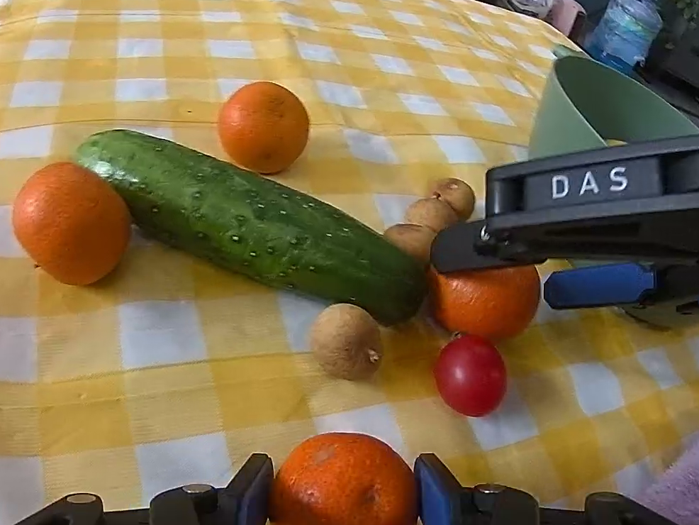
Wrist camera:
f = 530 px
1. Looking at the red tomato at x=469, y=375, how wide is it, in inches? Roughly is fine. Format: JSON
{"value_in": 1}
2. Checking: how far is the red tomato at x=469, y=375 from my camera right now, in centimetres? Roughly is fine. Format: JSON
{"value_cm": 19}
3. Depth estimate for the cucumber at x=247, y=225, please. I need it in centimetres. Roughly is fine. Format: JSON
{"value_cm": 18}
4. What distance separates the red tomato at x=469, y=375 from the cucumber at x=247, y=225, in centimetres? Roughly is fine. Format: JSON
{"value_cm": 10}
